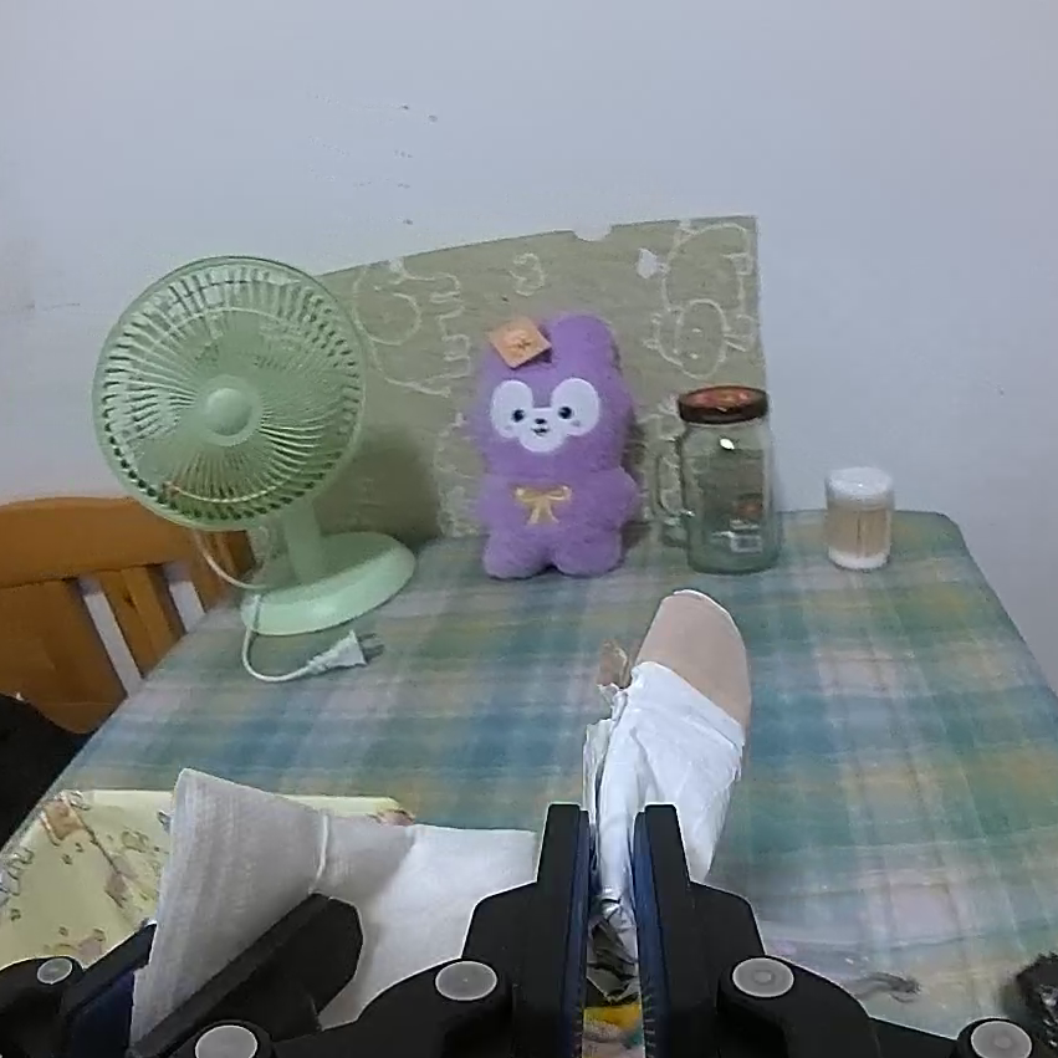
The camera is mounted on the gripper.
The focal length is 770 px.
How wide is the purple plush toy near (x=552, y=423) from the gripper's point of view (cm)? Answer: Approx. 12.0 centimetres.
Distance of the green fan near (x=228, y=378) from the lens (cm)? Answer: Approx. 47.3 centimetres.
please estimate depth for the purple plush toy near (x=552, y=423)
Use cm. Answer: Approx. 60.3 centimetres.
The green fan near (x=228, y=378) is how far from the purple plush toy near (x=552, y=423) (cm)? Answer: Approx. 25.9 centimetres.
